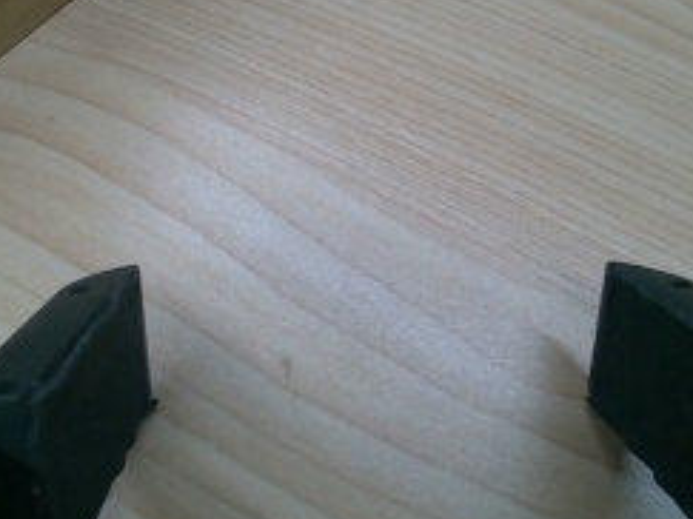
**How far is the spot at pixel 112,275 from where the picture was taken?
a) 9 cm
b) 5 cm**
a)

**The spot at pixel 320,409 or the spot at pixel 181,104, farther from camera?
a) the spot at pixel 181,104
b) the spot at pixel 320,409**
a)

**Of the two, the spot at pixel 86,471 and the spot at pixel 69,58, which one is farther back?
a) the spot at pixel 69,58
b) the spot at pixel 86,471**
a)

**Give me the range from the camera to the spot at pixel 540,514.
a) 10 cm
b) 6 cm**
a)

**From where this photo was taken, how far away is the spot at pixel 588,104?
a) 3 cm
b) 14 cm
c) 7 cm
d) 29 cm**
b)

**Length of the straight line joining the spot at pixel 320,409 and the spot at pixel 588,104?
a) 6 cm
b) 4 cm
c) 9 cm**
c)

